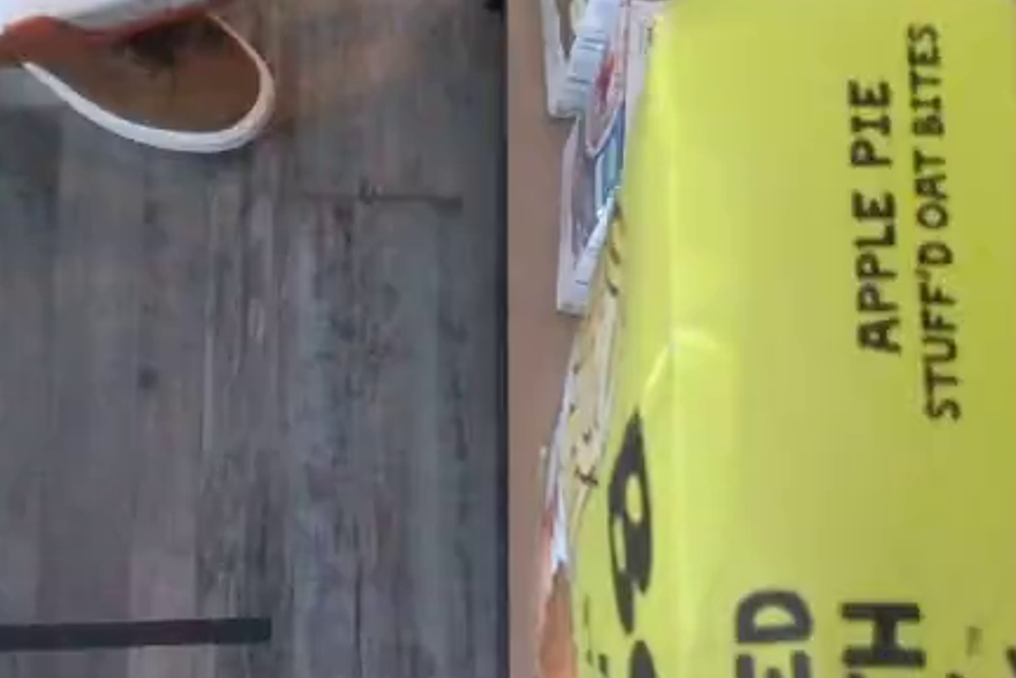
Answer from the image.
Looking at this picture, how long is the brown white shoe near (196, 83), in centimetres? 14.8 centimeters
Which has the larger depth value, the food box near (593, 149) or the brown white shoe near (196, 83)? the brown white shoe
